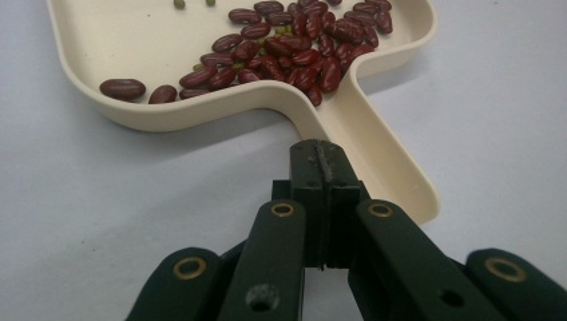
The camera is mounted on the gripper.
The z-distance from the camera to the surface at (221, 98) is 110mm.
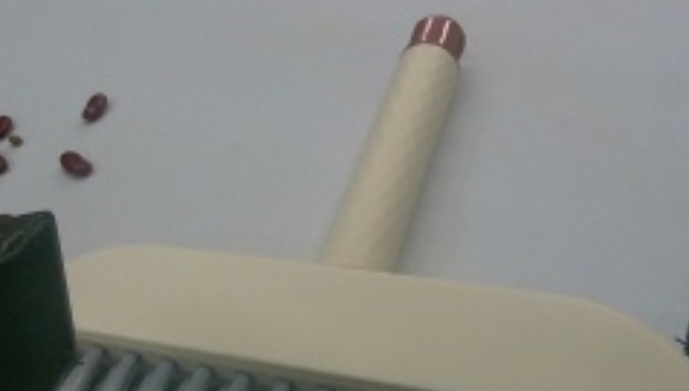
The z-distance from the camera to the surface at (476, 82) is 257mm.
